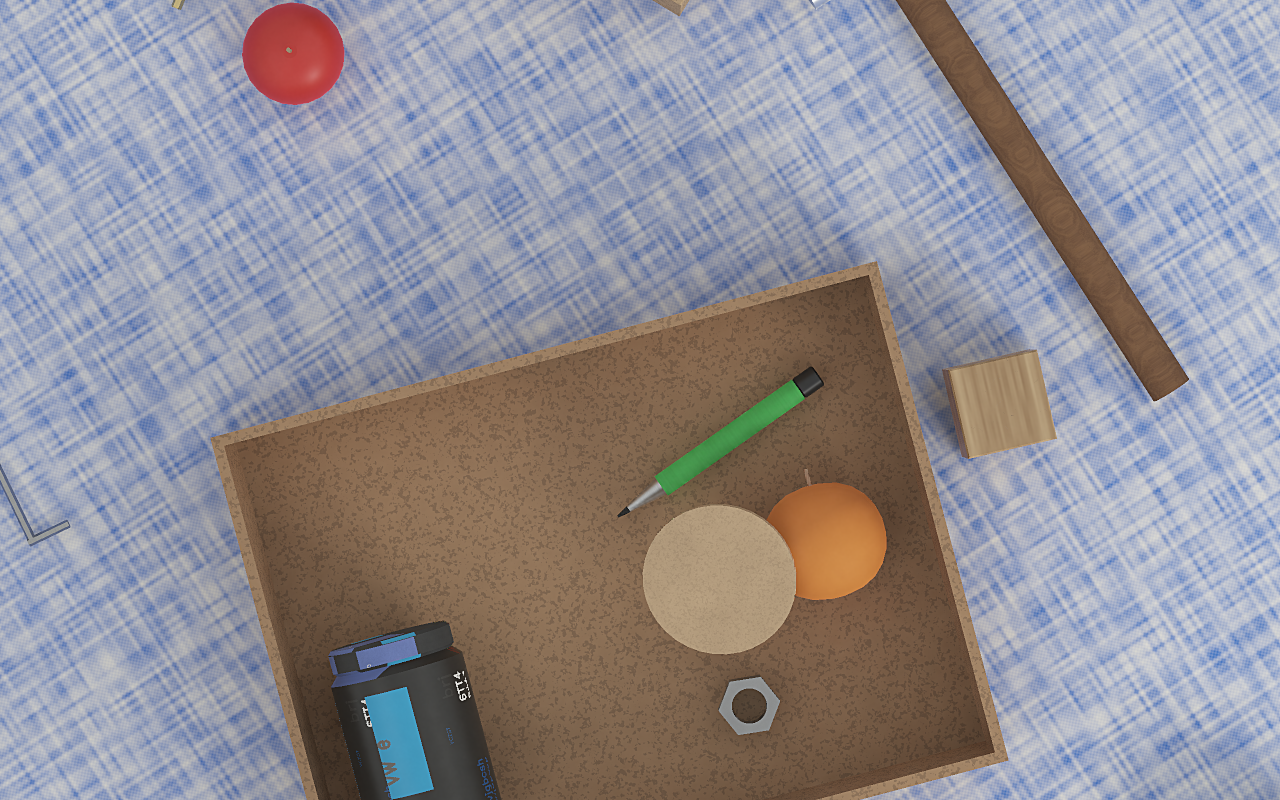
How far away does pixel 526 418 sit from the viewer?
8.611 ft

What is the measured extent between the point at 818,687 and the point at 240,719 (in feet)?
1.135

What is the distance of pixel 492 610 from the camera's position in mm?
2627

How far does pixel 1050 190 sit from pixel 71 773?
0.679 metres

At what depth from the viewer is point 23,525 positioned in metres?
2.624

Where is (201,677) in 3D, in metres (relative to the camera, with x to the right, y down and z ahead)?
(-0.262, 0.166, 2.630)

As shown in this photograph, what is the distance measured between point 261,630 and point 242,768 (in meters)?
0.083

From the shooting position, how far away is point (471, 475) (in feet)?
8.613

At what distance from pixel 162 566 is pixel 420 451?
0.554ft

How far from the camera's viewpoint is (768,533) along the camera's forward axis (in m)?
2.554

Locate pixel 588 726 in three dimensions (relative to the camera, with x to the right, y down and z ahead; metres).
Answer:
(-0.031, 0.195, 2.628)

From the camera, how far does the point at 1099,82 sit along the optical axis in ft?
8.611

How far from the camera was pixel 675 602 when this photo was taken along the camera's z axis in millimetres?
2571

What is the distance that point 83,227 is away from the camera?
2.626 meters
